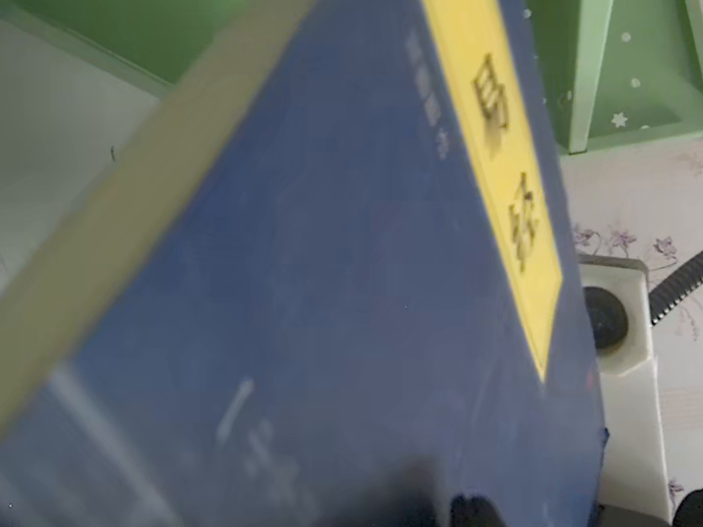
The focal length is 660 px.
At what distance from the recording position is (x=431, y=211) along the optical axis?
0.301ft

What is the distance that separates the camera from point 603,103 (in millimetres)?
427

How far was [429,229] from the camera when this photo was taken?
92 mm

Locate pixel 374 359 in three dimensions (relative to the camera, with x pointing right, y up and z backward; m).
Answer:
(0.003, -0.010, -0.082)

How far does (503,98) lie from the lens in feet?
0.367

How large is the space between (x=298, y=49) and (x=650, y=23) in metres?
0.426

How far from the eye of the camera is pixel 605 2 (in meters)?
0.199

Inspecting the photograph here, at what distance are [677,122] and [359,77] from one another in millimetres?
398

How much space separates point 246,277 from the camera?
62mm

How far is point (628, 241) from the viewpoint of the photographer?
0.656 m

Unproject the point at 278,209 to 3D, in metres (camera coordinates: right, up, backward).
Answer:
(-0.007, 0.005, -0.064)

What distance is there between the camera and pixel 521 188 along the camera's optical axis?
12.2 cm

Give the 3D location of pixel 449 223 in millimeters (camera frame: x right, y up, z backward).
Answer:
(14, 6, -98)

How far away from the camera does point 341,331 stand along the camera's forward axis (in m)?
0.076

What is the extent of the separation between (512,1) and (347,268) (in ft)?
0.207

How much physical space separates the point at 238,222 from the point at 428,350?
42mm
